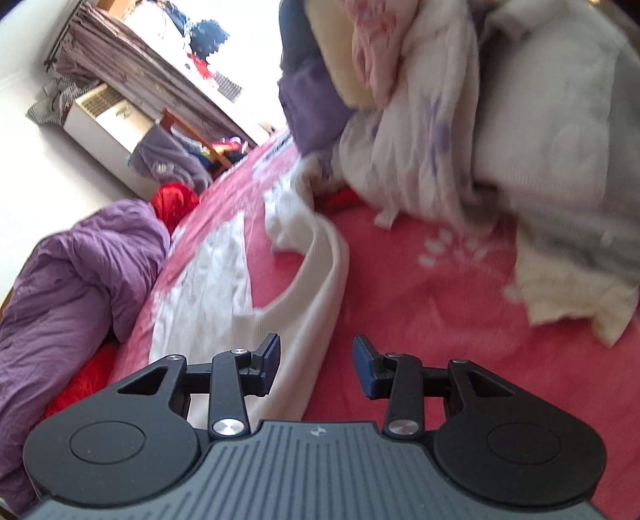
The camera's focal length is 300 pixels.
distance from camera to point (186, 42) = 172cm.
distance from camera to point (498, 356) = 15cm.
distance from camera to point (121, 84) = 153cm.
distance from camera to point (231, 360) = 9cm.
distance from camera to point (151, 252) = 87cm.
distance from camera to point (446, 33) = 12cm.
